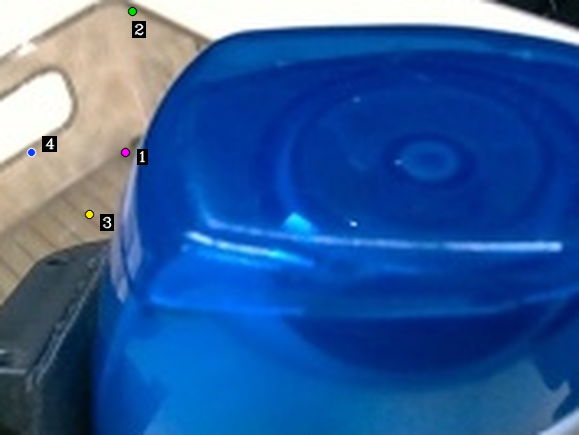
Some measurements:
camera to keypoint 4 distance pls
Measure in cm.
31.5
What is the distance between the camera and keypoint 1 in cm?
35.3
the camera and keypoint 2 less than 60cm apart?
Yes
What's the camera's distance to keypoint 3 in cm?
32.5
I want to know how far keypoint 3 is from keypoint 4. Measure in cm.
3.8
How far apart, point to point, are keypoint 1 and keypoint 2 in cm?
7.4
